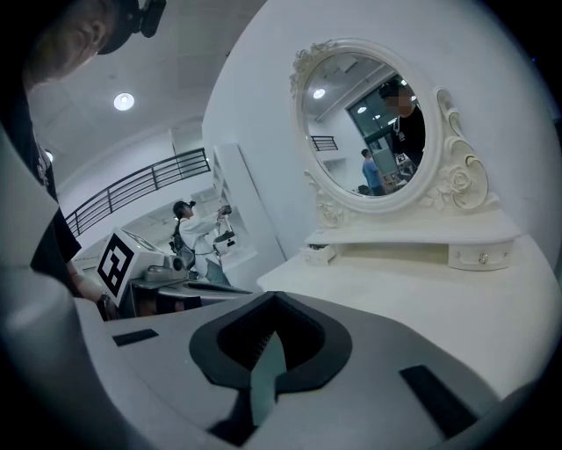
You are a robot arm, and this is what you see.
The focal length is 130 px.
How far are the spot at pixel (187,139) and the drawer seen at (317,253) from each other? Roughly is fine.

479 centimeters

From the camera's viewpoint, is the drawer seen at (317,253) closer in than the spot at pixel (245,195)?

yes

Please tell me the depth of the spot at pixel (353,221) as seen from the camera. Roughly is fine.

52 centimeters

What is the Euclidean distance between the spot at pixel (246,139) and the spot at pixel (396,275)? Roughly is fine.

135 centimeters

what depth is the spot at pixel (187,139) at
Roughly is fine.

313 centimeters

Tell me the distance from the camera to the spot at pixel (175,187). Roughly is fine.

278 centimeters

